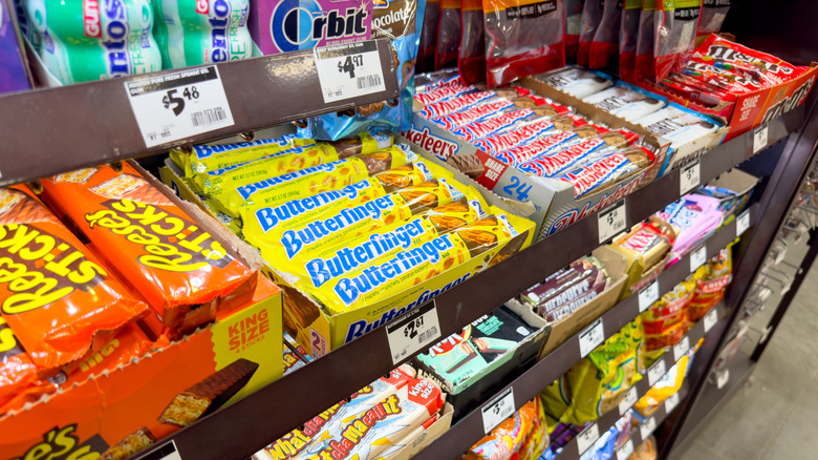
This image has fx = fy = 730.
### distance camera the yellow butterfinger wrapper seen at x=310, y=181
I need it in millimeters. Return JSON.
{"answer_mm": 648}

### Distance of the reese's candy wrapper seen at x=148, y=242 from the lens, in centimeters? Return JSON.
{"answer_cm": 43.9}

